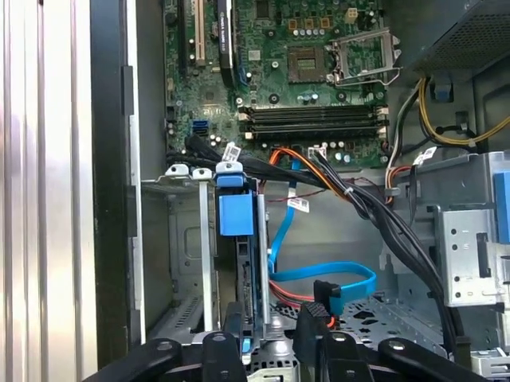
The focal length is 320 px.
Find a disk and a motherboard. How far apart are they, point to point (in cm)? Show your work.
Disk: pixel (238, 262), depth ≈ 20.8 cm
Motherboard: pixel (303, 79), depth ≈ 35.0 cm
Gap across the image ≈ 18.5 cm
Depth gap = 35.0 − 20.8 = 14.2 cm
Straight-line distance = √(gap across the image² + depth gap²) = √(18.5² + 14.2²) = 23.3 cm
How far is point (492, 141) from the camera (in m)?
0.331
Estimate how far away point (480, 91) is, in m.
0.354
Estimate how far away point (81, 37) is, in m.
0.374
